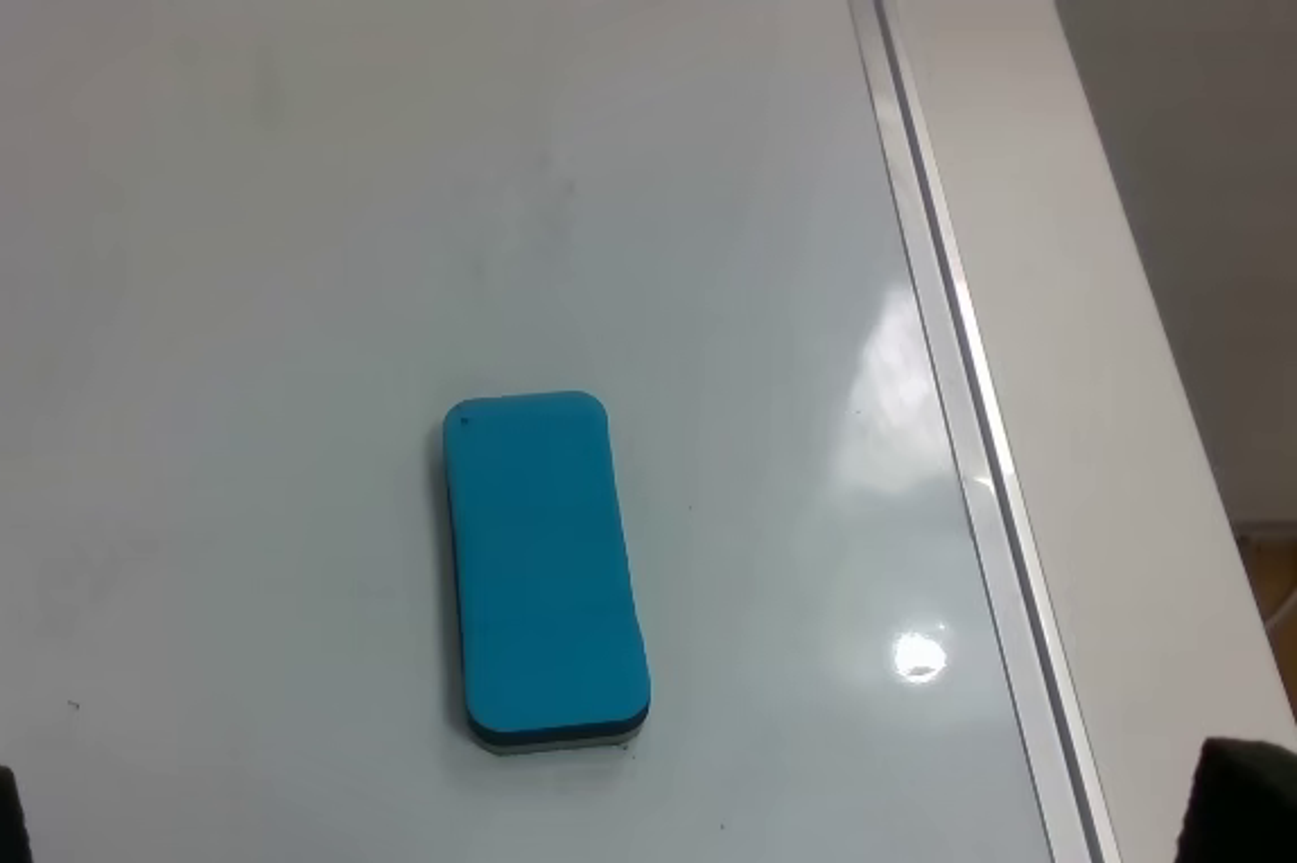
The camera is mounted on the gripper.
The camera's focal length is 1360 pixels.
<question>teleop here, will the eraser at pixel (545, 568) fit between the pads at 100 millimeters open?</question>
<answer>Yes</answer>
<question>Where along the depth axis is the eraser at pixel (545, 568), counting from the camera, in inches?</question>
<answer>Roughly 16.9 inches</answer>
